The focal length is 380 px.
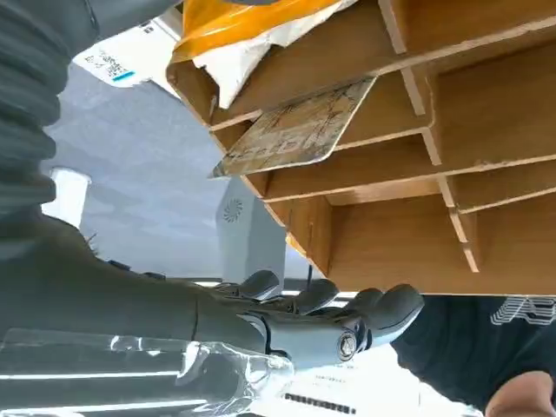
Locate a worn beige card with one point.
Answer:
(298, 134)

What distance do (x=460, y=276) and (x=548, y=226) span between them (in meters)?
0.055

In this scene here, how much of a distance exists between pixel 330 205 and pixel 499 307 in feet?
2.036

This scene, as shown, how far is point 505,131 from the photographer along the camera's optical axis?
149mm

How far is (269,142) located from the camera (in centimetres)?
14.3

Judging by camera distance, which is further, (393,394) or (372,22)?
(393,394)

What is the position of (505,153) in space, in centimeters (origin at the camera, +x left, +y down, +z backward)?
(-9.2, -2.2, -14.5)

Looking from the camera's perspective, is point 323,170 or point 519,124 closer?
point 519,124

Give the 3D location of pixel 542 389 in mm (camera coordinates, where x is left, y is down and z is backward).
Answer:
(-504, 346, -670)

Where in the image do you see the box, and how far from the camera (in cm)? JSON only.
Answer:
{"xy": [546, 148], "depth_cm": 13.6}

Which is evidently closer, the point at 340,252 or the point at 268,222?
the point at 340,252

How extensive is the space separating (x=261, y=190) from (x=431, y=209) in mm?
110

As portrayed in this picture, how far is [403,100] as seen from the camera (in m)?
0.158

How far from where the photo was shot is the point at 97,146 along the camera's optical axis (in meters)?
2.332

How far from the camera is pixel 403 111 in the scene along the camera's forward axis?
0.156 metres

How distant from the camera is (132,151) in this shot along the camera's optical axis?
2336mm

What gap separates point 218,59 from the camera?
0.570 feet

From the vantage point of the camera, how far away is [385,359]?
5.154 m

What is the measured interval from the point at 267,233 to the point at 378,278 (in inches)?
45.18
